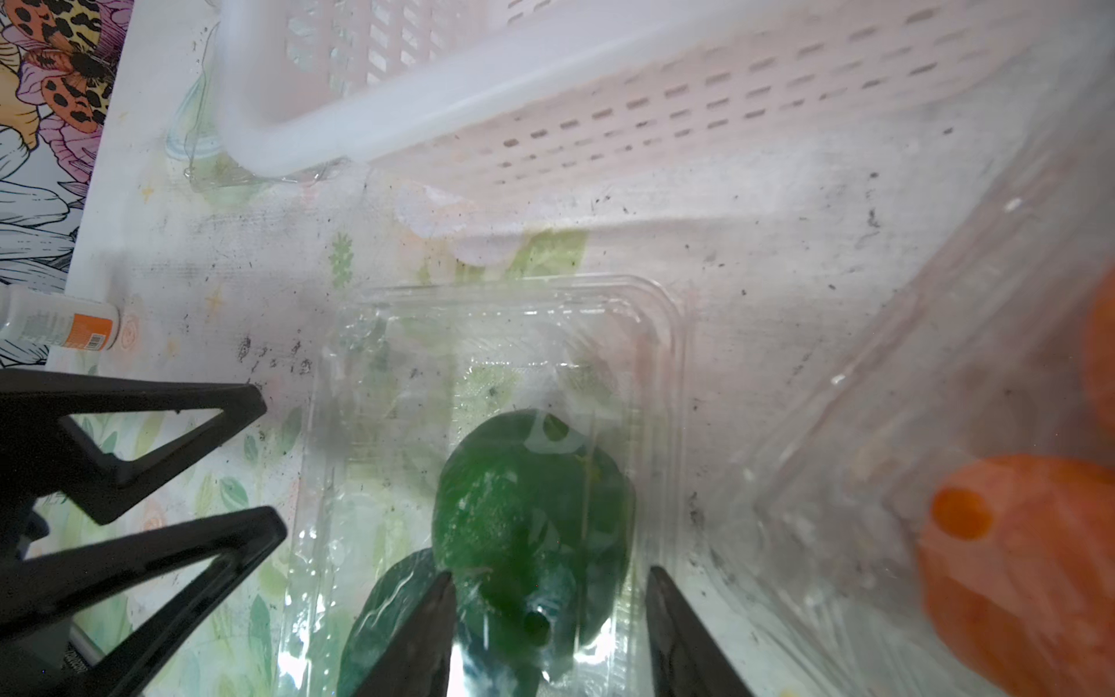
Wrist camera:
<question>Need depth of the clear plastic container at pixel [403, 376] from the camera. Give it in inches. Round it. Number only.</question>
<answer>9</answer>
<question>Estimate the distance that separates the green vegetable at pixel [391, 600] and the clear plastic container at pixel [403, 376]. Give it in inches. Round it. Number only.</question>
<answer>4</answer>
